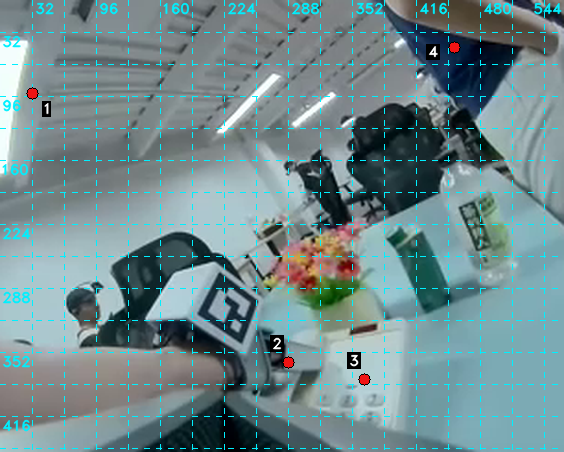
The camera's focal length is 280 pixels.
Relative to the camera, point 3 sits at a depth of 266 millimeters.
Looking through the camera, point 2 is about 269 millimeters away.
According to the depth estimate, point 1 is 1427 millimeters from the camera.
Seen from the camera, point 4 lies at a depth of 468 millimeters.
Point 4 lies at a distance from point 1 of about 2390 millimeters.
